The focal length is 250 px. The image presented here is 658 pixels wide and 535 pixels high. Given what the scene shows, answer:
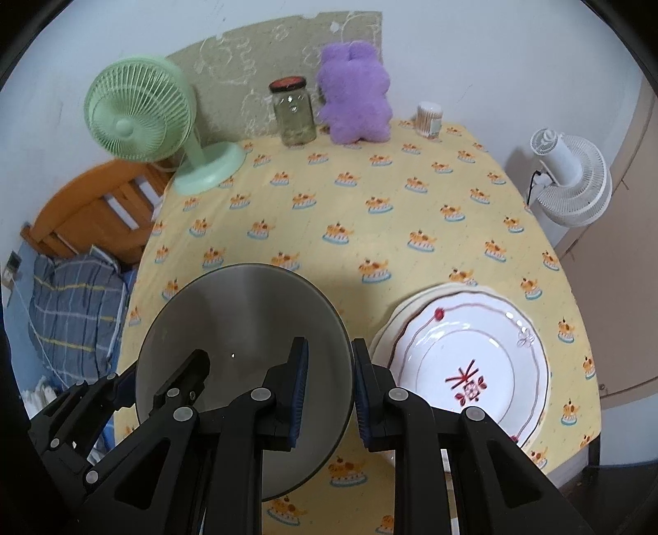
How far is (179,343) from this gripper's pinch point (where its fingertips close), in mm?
95

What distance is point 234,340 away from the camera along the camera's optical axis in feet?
0.516

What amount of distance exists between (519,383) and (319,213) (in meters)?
0.345

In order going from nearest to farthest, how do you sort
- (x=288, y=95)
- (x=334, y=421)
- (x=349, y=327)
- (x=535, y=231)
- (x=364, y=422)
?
(x=364, y=422)
(x=334, y=421)
(x=349, y=327)
(x=535, y=231)
(x=288, y=95)

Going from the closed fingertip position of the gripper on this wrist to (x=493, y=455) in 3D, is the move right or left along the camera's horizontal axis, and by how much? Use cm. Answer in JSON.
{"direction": "right", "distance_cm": 5.0}

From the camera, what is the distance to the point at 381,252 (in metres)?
0.323

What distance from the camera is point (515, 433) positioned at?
16.3cm

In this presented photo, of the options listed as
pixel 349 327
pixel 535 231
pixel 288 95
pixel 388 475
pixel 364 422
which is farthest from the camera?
pixel 288 95

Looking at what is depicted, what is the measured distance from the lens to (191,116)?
28.6 centimetres

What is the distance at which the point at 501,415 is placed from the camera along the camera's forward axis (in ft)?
0.608

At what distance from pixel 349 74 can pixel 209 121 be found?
336mm

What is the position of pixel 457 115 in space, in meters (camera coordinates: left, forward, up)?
(-0.331, 0.476, 0.423)

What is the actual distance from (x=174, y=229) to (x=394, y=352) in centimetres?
41.0

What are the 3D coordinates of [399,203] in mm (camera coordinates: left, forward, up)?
(-110, 361, 118)

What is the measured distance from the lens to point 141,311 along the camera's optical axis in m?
0.317

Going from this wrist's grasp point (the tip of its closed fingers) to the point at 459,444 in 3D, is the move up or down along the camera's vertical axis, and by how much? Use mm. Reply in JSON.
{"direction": "down", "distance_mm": 17}

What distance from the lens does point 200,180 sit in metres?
0.429

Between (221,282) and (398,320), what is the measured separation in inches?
6.48

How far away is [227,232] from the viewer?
37.1 cm

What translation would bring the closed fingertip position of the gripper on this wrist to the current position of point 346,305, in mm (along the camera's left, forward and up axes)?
(-22, 163, 9)

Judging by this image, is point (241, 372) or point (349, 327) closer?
point (241, 372)

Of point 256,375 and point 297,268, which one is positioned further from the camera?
point 297,268

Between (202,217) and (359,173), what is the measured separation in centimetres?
28.1

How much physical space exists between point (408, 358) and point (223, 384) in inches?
6.13

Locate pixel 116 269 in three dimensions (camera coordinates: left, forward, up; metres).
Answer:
(0.812, 0.726, 0.049)

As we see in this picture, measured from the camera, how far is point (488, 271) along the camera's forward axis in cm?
29.2
